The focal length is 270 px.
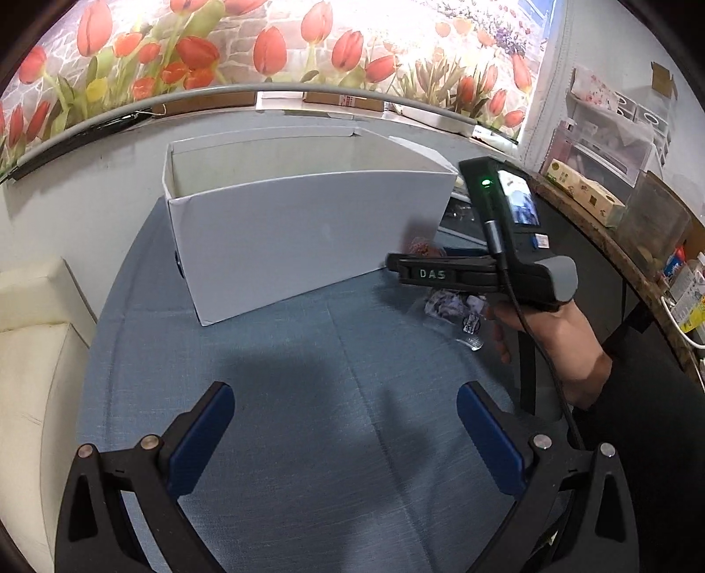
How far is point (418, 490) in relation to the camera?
15.2 centimetres

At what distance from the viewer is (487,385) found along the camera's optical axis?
22.1 centimetres

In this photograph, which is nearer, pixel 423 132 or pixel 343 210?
pixel 343 210

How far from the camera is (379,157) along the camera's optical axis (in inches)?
13.98

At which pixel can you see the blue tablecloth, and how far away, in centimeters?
(309,397), 19.1 centimeters

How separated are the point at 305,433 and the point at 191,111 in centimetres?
60.8

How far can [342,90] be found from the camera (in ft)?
1.319

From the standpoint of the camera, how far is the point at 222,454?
0.485 feet

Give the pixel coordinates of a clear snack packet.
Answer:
(454, 308)

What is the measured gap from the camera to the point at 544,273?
0.136 m

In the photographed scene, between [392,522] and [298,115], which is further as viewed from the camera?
[298,115]

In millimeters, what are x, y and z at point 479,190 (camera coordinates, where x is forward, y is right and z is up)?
(165, 94, 82)

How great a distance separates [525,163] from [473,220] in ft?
1.770

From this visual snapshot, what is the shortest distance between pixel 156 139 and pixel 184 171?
234mm

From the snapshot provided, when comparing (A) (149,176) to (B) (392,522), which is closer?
(B) (392,522)

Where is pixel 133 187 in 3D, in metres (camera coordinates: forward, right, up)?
(0.394, -0.450, 0.248)

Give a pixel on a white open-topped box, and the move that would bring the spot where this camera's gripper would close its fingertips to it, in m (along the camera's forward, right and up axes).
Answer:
(304, 233), offset (0.080, -0.035, 0.092)

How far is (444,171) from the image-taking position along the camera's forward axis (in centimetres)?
27.5

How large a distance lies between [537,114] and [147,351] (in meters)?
1.017

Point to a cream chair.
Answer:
[31,344]

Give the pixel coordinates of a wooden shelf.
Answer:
(617, 238)

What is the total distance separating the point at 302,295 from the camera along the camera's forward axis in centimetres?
26.0
